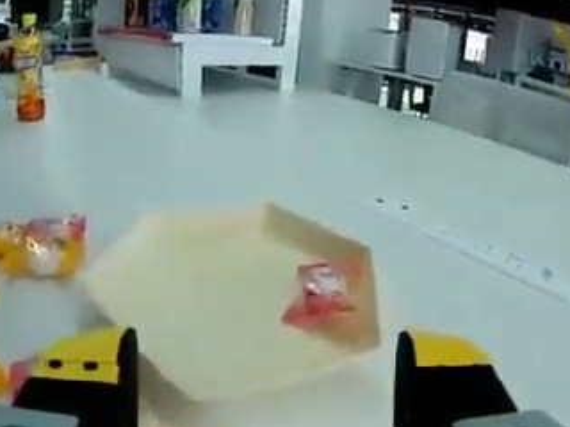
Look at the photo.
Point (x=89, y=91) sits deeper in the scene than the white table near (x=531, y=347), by twenty-six inches.
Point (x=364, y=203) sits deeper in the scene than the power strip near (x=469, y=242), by three inches.
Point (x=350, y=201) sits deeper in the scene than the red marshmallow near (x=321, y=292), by eight inches.
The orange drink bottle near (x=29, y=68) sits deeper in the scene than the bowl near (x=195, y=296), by eleven inches.
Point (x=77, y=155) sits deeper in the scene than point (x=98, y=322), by ten inches.
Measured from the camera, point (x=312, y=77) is one hundred six inches away.
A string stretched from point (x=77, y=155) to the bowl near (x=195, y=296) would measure fourteen inches.
